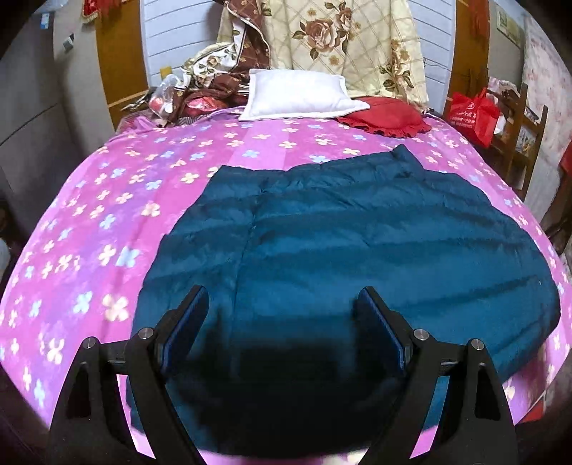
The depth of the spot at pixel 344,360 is 11.9 centimeters.
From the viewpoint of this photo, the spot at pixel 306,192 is 23.3 centimeters away.
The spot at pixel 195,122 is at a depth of 70.4 centimeters.
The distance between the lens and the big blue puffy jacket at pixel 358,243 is 17.0 centimeters.
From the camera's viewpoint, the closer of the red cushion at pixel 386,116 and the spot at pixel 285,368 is the spot at pixel 285,368.
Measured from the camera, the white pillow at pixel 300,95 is 65.0 centimeters away.
